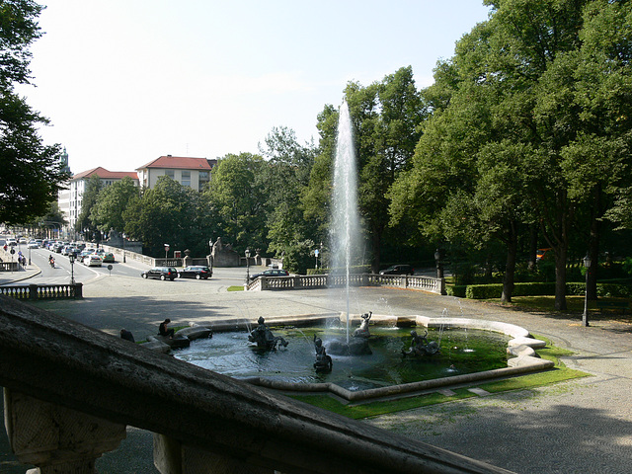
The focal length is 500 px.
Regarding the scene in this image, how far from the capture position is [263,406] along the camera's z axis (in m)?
1.89

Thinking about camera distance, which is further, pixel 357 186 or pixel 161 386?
pixel 357 186

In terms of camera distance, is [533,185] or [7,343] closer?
[7,343]

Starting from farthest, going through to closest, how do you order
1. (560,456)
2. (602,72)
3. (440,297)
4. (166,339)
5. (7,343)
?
1. (440,297)
2. (602,72)
3. (166,339)
4. (560,456)
5. (7,343)

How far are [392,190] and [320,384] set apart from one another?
87.7 feet

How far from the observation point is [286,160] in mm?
64625

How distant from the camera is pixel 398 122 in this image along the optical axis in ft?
140

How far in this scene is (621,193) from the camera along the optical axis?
2178 centimetres

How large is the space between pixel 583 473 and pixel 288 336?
1379 cm

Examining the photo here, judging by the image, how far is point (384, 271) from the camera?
192 feet

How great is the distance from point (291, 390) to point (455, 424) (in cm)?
415

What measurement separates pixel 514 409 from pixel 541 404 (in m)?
0.88

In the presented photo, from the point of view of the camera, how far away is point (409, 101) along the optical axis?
4400cm

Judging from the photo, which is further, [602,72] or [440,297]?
[440,297]

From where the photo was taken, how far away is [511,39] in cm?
2647

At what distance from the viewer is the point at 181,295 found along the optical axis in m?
34.5

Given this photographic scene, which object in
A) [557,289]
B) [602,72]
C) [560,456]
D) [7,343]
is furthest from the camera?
[557,289]

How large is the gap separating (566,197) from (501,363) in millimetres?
12362

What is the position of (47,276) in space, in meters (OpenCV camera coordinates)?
(-28.71, 4.18, 53.56)

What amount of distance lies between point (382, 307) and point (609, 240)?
23.8 m

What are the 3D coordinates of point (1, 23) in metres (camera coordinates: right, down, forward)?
(-14.59, -9.92, 23.20)

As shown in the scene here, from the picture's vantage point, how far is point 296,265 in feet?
193

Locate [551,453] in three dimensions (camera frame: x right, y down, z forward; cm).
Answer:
(445, 410, 945)
